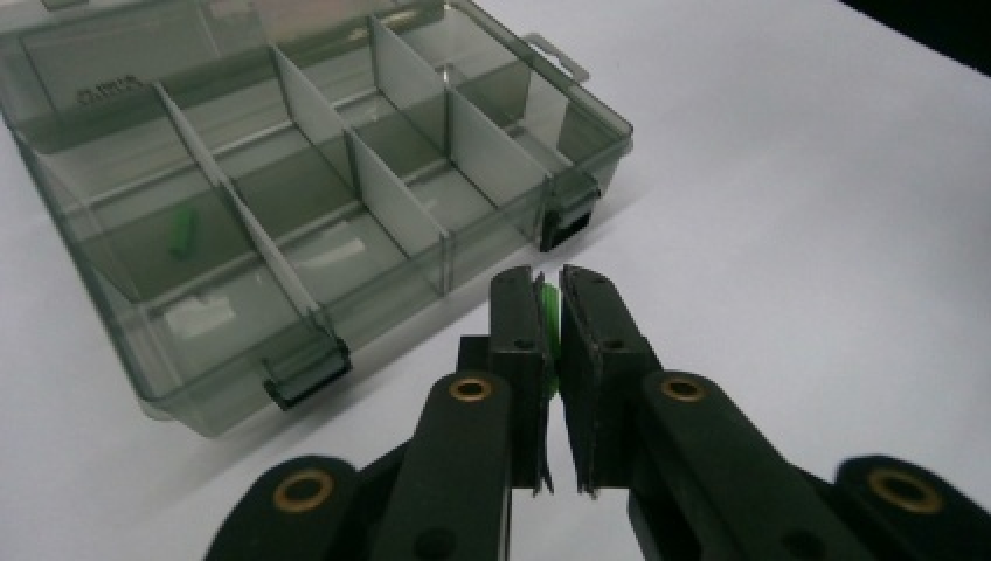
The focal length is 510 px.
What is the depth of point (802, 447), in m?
0.19
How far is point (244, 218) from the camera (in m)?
0.18
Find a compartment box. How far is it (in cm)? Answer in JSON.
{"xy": [298, 157], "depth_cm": 18.6}
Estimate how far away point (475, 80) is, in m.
0.22
